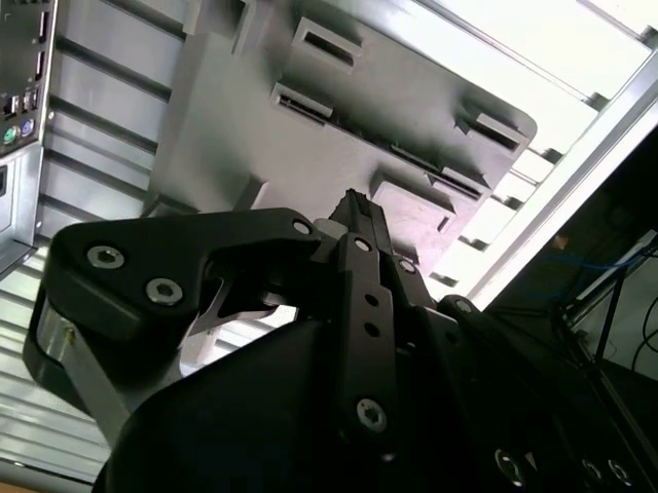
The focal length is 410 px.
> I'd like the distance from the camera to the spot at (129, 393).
About 6.8 centimetres.
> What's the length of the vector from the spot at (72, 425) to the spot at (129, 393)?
About 50.6 centimetres.
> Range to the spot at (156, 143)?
About 27.8 centimetres.
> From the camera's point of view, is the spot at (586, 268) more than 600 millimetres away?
Yes.
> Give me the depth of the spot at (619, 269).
About 106.1 centimetres.
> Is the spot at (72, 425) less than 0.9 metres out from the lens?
Yes.
